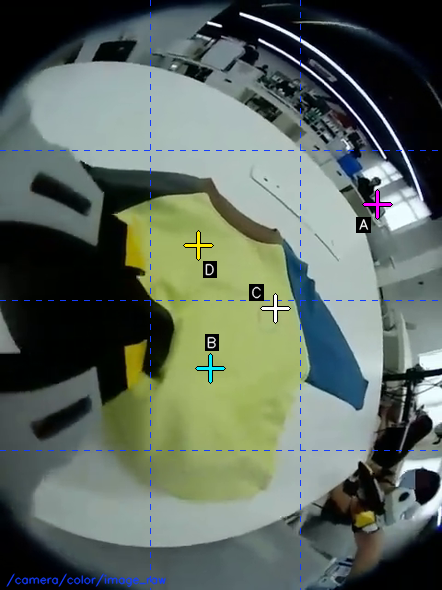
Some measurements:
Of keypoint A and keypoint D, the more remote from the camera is keypoint A.
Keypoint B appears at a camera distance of 15.6 centimetres.
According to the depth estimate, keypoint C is 22.5 centimetres from the camera.
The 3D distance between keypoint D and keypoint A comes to 442.2 centimetres.
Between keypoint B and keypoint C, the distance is 11.1 centimetres.
